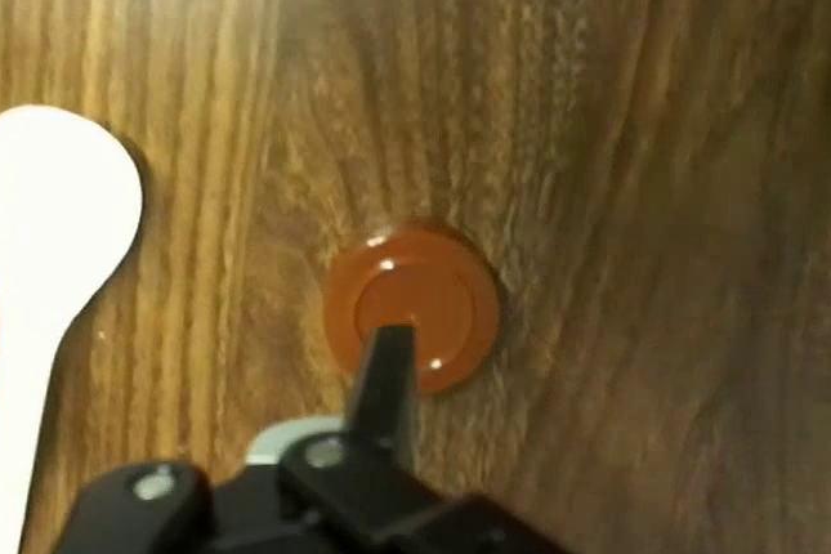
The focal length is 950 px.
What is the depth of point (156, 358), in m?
0.24
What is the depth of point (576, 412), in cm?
26.5
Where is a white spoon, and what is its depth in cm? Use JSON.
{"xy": [50, 166], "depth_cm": 21.6}
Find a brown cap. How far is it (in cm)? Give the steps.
Pixel: (411, 278)
Opposite edges: (328, 281), (497, 326)
Size in the image = sqrt((497 - 328)^2 + (326 - 281)^2) = 175 px
True size: about 4.4 cm
Distance from the camera = focal length * true size / size in the image = 950 * 4.4 / 175 = 23.9 cm
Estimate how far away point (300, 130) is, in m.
0.23
